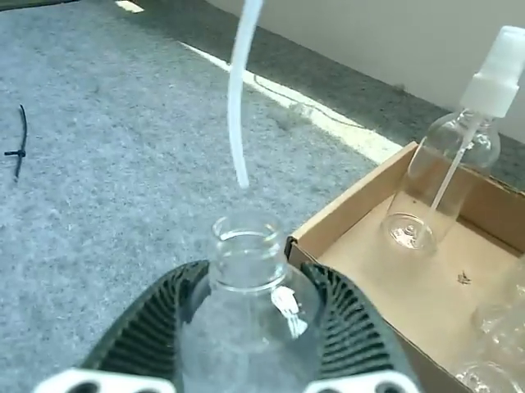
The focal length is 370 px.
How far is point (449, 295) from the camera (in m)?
0.233
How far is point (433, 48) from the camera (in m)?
0.404
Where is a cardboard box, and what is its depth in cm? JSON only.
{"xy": [427, 298], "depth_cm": 22.9}
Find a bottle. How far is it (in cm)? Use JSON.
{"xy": [250, 333], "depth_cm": 10.0}
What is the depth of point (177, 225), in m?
0.253
